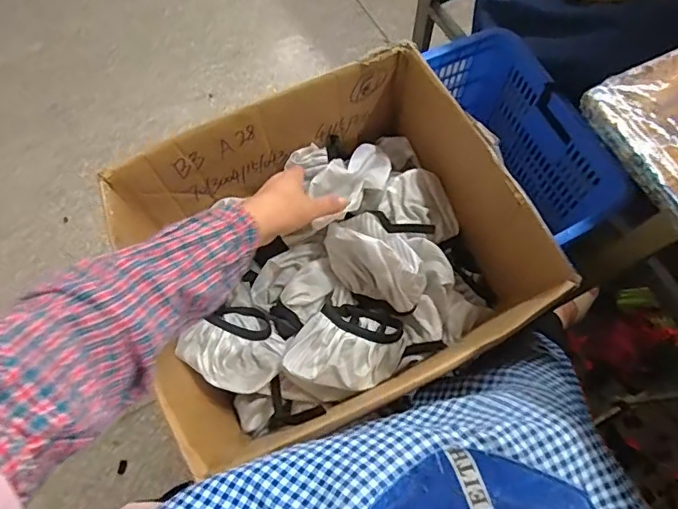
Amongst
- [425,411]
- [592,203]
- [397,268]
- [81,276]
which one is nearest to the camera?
[81,276]

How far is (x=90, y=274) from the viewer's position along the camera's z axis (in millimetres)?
345

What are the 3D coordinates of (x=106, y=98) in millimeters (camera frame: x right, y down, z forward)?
(-610, -411, 1261)

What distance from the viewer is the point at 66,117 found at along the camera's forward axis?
124.9cm

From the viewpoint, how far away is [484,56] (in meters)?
0.967

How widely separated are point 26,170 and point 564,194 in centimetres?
127.6

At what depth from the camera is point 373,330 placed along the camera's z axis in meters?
0.573

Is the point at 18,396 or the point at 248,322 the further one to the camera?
the point at 248,322

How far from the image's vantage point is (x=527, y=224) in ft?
1.609

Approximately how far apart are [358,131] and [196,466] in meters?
0.454

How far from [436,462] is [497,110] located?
86.3cm

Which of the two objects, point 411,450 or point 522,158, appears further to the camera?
point 522,158

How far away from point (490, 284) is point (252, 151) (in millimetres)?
346

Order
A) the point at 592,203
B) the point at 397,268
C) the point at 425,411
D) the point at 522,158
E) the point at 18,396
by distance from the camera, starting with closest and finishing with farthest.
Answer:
1. the point at 18,396
2. the point at 425,411
3. the point at 397,268
4. the point at 592,203
5. the point at 522,158

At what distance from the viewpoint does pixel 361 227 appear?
60.0 cm

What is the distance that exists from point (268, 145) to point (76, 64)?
1.047 m

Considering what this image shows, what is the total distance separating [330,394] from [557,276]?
27.6 cm

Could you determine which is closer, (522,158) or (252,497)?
(252,497)

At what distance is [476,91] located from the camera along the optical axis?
1.035 meters

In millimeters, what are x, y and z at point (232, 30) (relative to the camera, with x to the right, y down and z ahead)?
(-297, -621, 1333)

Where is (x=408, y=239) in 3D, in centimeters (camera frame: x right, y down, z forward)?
(8.6, -1.9, 59.4)

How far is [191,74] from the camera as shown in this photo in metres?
1.284

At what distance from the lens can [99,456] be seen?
97.1 centimetres
